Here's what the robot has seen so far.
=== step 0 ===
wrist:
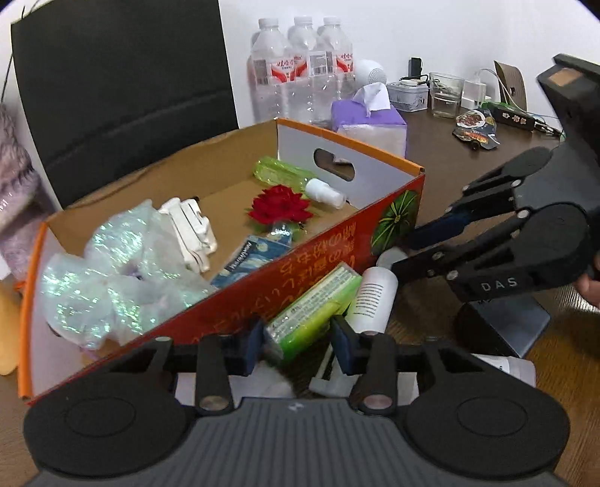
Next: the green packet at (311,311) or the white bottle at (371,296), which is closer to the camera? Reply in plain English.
The green packet, I think.
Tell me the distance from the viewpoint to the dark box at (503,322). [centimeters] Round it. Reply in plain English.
Its depth is about 14 cm.
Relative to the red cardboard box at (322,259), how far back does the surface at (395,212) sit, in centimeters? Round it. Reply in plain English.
by 3 cm
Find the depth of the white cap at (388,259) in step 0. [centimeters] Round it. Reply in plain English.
Somewhere near 21 cm.
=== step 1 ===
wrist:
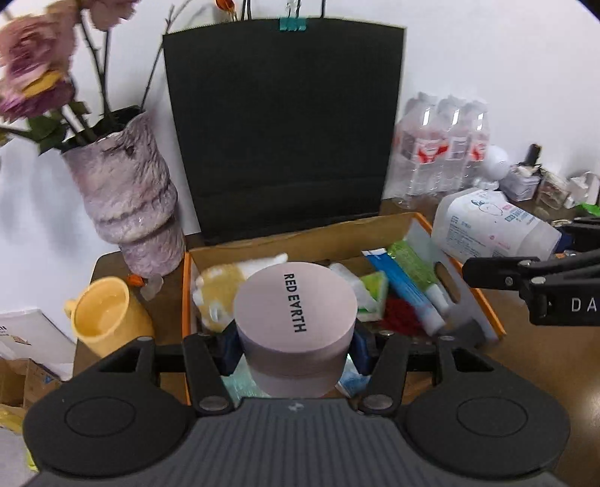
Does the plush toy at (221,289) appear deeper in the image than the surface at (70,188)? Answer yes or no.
no
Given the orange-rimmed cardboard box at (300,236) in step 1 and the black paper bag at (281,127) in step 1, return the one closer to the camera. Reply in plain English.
The black paper bag is the nearer one.
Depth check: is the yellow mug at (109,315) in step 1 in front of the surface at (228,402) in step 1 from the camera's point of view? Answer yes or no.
no
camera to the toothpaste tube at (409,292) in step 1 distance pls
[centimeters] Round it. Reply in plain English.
33 cm.
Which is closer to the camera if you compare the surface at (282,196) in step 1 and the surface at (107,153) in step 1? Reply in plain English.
The surface at (107,153) in step 1 is the nearer one.
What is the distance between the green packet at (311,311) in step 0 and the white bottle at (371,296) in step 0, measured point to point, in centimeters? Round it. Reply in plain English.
5 cm
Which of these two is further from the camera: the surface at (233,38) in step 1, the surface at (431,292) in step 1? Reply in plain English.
The farther one is the surface at (431,292) in step 1.
